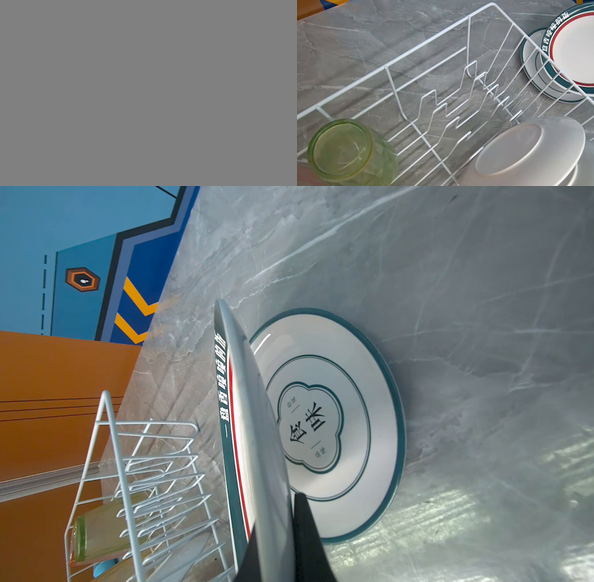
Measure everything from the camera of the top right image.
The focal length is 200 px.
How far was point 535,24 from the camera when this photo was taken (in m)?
0.49

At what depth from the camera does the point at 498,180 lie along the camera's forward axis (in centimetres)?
20.5

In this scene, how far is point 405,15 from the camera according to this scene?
0.47 metres

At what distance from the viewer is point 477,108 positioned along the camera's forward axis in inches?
14.74

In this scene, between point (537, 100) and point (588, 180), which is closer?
point (588, 180)

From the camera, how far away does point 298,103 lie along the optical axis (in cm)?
36.3

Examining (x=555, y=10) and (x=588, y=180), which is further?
(x=555, y=10)

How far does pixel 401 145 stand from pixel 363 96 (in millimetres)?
107

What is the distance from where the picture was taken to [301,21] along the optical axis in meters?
0.44

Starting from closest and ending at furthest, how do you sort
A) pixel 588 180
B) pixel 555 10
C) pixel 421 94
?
pixel 588 180, pixel 421 94, pixel 555 10

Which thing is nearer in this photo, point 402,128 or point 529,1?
point 402,128

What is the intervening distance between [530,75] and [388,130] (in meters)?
0.30

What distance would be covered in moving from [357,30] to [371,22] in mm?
31

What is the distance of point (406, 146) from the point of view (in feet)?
1.10

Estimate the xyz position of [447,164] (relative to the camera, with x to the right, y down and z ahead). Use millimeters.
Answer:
(5, 112, 325)

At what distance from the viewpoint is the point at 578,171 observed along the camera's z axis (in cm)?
19.7

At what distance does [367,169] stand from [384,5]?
0.36 m

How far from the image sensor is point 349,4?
1.533 feet

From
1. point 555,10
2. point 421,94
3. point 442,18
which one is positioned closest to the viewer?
point 421,94

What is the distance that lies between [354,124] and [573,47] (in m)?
0.40

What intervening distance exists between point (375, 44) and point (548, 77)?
35.1 cm

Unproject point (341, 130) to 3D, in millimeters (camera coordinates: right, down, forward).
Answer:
(-110, 39, 228)

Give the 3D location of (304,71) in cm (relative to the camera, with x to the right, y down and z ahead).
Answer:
(-24.1, -3.1, 39.0)
